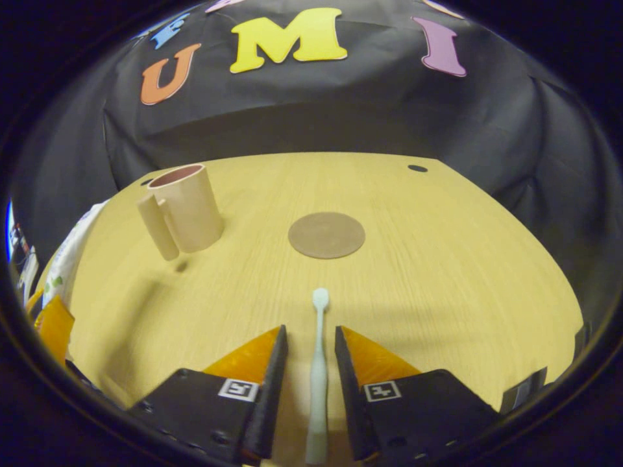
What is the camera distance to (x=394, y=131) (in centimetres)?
50.2

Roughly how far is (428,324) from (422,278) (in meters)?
0.06

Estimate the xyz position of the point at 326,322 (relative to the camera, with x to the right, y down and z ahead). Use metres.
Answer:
(0.011, 0.077, 0.145)

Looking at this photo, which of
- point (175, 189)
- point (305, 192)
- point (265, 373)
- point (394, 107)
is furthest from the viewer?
point (394, 107)

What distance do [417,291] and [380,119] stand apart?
543 mm

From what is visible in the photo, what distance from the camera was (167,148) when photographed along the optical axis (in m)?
0.57

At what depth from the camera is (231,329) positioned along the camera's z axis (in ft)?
0.46

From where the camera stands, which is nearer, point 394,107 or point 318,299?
point 318,299

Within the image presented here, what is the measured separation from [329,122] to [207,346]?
0.61 m

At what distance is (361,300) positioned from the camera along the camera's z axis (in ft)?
0.53

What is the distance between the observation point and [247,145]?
0.58 meters

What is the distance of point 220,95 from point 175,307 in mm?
647

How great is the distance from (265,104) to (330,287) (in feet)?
1.92

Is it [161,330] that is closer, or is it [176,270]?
[161,330]

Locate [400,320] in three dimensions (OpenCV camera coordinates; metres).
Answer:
(0.069, 0.077, 0.140)

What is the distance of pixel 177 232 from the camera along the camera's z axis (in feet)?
0.65

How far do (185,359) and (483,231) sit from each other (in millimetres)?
386

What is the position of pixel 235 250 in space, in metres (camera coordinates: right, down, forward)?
(-0.086, 0.021, 0.223)

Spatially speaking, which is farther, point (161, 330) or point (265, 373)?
point (161, 330)

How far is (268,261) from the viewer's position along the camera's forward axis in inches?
8.13

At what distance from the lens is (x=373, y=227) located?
0.818 feet

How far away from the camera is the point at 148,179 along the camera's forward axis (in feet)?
1.77

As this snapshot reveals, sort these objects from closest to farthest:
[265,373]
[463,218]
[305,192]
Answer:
[265,373], [463,218], [305,192]
